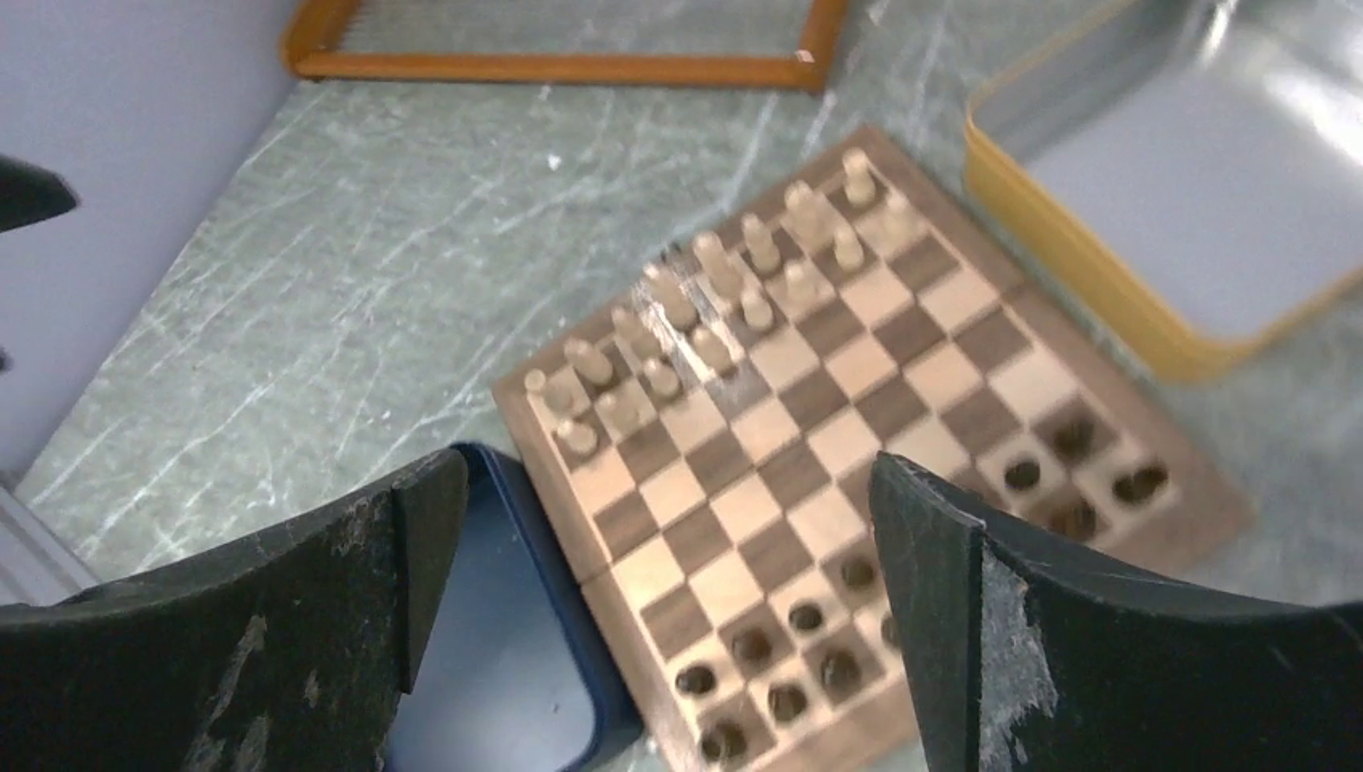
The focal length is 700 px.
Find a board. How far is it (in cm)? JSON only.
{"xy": [920, 361], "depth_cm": 36.6}
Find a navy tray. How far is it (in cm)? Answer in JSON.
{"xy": [518, 706], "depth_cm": 39.3}
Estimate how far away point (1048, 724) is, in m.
0.07
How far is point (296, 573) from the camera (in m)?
0.09
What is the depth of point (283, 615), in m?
0.08
